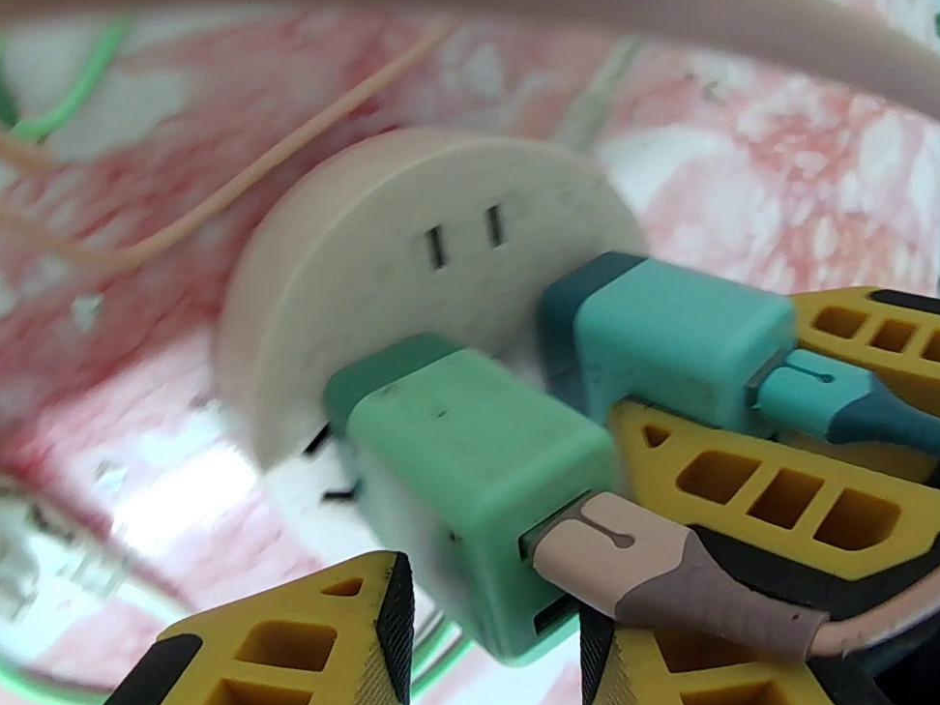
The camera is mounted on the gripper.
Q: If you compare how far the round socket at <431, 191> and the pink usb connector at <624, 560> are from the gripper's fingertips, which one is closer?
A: the pink usb connector
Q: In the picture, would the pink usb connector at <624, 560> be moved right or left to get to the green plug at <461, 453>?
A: left
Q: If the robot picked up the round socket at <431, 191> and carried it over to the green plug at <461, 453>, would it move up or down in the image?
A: down
